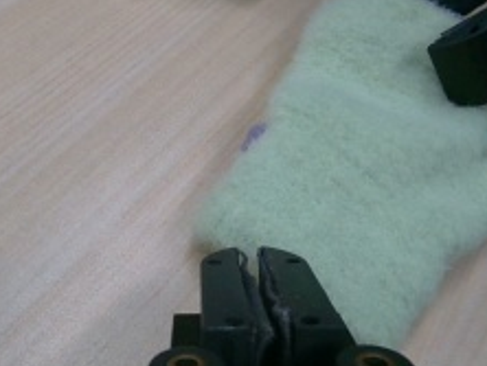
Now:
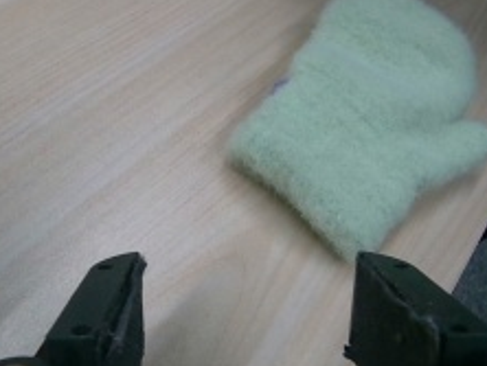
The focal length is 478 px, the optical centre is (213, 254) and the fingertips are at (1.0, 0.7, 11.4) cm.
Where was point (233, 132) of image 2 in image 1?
[198, 206]
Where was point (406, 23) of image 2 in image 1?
[414, 36]
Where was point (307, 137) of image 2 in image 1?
[293, 209]
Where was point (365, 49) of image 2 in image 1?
[362, 77]
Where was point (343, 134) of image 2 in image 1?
[341, 200]
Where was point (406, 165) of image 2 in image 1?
[430, 230]
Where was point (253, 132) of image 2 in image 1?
[221, 209]
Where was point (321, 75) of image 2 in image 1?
[306, 120]
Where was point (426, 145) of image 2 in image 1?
[454, 196]
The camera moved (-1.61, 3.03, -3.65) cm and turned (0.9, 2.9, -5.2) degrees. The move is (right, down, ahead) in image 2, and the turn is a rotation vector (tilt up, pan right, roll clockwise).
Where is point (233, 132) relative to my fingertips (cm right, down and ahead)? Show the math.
Match in image 1: (198, 206)
Lens distortion: small
Without the rotation = (198, 206) rotated by (-0.9, -2.9, 5.2) degrees = (178, 211)
Shift in y = 211 - 132 = 79 px
Pixels from centre = 211 - 254 = -43 px
Depth = (focal length * move down - pixels from centre * move ahead) / shift = (478 * 3.03 - (-43) * (-3.65)) / 79 = (1448.34 - 156.95) / 79 = 1291.39 / 79 = 16.3 cm
Right of the camera = (x - centre x) * depth / focal length = (233 - 213) * 16.3 / 478 = 0.7 cm
Down from the camera = (y - centre y) * depth / focal length = (132 - 254) * 16.3 / 478 = -4.2 cm
From the fingertips = (right, down, depth) - fingertips = (0.7, -4.2, 16.3) - (1.0, 0.7, 11.4) = (-0.3, -4.9, 4.9) cm
Between the fingers? no
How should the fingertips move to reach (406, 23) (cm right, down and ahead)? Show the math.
Match in image 1: (414, 36)
Lens distortion: small
Without the rotation = (414, 36) rotated by (-0.9, -2.9, 5.2) degrees = (403, 67)
Shift in y = 67 - 23 = 44 px
Pixels from centre = 67 - 254 = -187 px
Depth = (focal length * move down - pixels from centre * move ahead) / shift = (478 * 3.03 - (-187) * (-3.65)) / 44 = (1448.34 - 682.55) / 44 = 765.79 / 44 = 17.4 cm
Right of the camera = (x - centre x) * depth / focal length = (406 - 213) * 17.4 / 478 = 7.0 cm
Down from the camera = (y - centre y) * depth / focal length = (23 - 254) * 17.4 / 478 = -8.4 cm
From the fingertips = (right, down, depth) - fingertips = (7.0, -8.4, 17.4) - (1.0, 0.7, 11.4) = (6.0, -9.1, 6.0) cm
Between the fingers? no
